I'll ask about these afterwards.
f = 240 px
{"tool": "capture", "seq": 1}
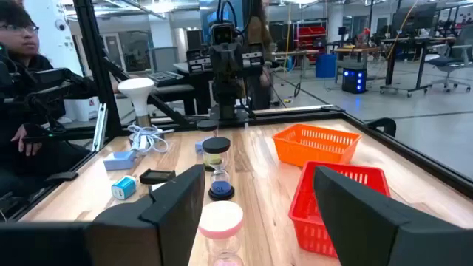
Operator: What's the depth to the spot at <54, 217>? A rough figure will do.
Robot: 0.39 m
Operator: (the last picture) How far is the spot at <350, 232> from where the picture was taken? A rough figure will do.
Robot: 0.08 m
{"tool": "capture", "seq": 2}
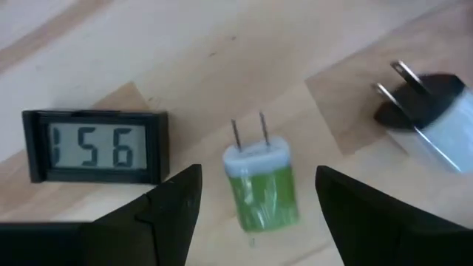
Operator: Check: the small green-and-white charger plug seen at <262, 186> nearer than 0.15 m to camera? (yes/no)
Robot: yes
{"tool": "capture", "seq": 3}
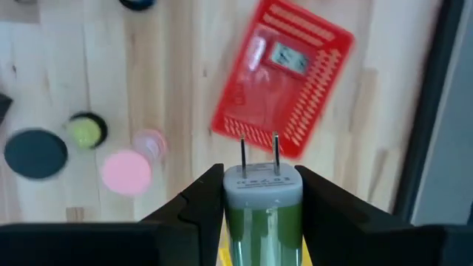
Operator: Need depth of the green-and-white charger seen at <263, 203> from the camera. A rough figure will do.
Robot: 0.08 m
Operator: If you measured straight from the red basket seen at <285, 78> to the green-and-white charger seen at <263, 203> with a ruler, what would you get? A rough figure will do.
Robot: 0.26 m
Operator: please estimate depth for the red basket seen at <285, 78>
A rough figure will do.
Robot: 0.31 m
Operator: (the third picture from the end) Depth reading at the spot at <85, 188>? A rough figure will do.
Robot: 0.47 m
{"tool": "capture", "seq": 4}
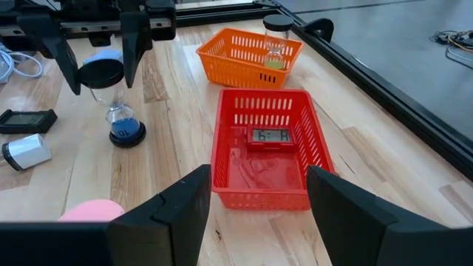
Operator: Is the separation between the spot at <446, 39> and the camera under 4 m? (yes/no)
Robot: yes
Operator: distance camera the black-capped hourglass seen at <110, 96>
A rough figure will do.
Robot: 0.26 m
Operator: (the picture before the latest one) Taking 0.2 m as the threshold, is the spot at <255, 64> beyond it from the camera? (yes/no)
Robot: yes
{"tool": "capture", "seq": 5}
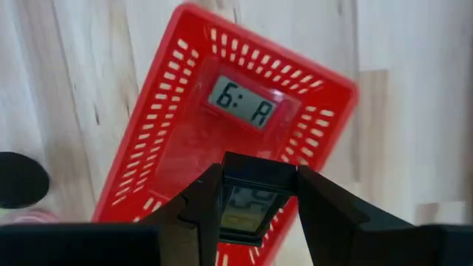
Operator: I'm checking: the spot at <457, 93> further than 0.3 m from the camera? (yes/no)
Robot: no
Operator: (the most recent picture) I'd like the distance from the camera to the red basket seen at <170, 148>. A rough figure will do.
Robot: 0.20 m
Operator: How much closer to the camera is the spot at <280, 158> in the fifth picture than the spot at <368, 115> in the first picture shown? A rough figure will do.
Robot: 3.17 m
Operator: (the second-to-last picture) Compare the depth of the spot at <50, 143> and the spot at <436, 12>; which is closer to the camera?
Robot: the spot at <50, 143>
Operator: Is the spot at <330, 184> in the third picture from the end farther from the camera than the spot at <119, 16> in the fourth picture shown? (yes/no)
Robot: no
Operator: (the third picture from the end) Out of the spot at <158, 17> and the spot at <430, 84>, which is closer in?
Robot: the spot at <158, 17>
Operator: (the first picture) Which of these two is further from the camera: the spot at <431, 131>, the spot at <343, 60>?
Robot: the spot at <343, 60>
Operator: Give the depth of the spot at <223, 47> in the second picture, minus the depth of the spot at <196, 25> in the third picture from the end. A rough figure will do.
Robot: -0.17 m
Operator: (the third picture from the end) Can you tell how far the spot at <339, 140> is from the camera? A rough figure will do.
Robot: 0.35 m
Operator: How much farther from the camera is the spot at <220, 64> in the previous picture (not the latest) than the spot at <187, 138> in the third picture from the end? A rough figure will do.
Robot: 0.07 m
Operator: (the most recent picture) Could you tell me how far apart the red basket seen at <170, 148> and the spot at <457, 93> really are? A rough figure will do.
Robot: 0.24 m
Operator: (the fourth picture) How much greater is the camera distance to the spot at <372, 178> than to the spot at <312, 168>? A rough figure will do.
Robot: 0.18 m
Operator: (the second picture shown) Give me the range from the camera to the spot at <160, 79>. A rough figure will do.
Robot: 0.12 m
